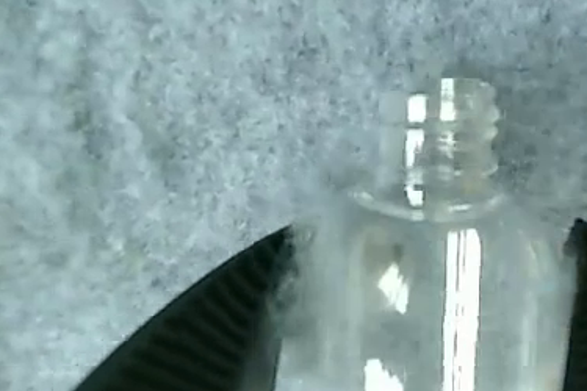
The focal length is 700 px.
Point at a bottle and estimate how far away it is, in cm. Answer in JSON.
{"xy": [442, 288], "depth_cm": 11.8}
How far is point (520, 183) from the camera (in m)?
0.127
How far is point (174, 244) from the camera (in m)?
0.127
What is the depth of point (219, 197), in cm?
12.3
